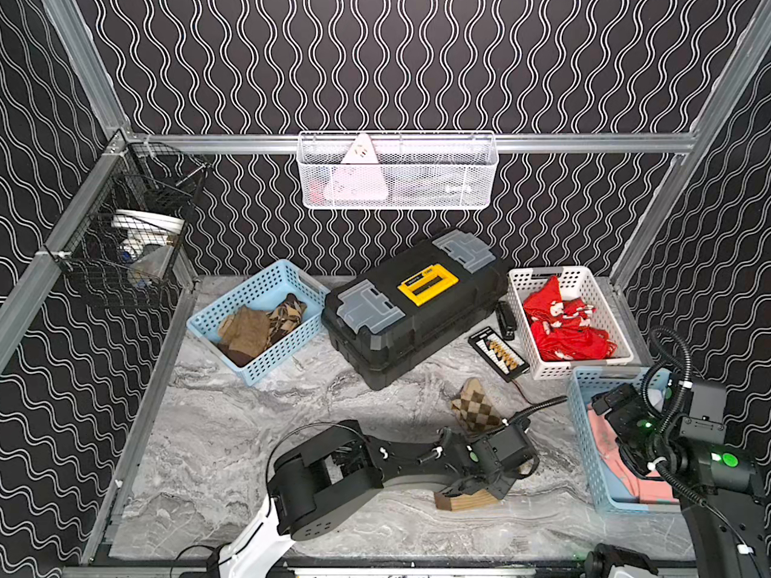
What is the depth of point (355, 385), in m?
1.023
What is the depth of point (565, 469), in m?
0.900
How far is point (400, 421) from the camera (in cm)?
96.6
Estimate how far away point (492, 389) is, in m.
1.014
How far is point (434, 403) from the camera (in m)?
0.991
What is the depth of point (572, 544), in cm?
81.6
